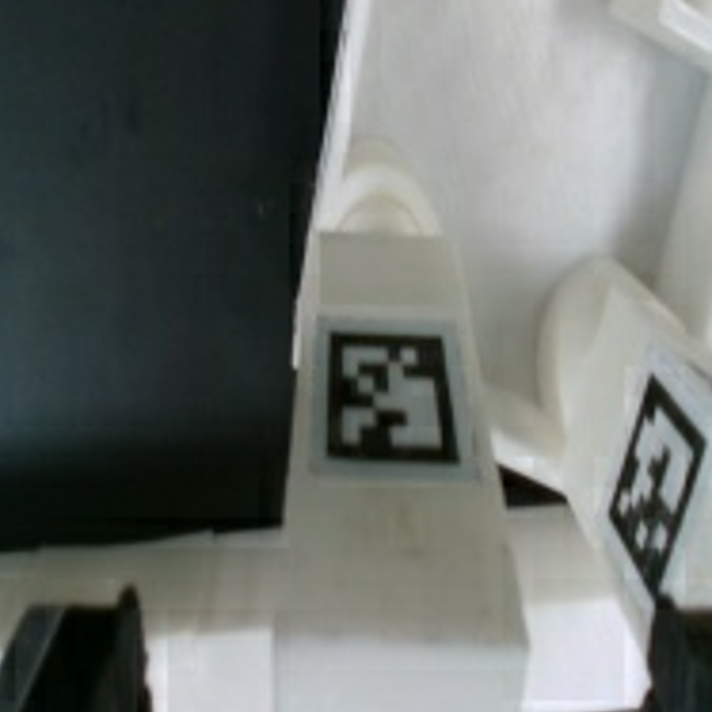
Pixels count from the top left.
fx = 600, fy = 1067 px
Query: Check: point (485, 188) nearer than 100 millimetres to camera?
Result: no
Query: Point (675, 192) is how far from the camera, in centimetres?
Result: 16.8
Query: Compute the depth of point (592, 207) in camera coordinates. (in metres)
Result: 0.168
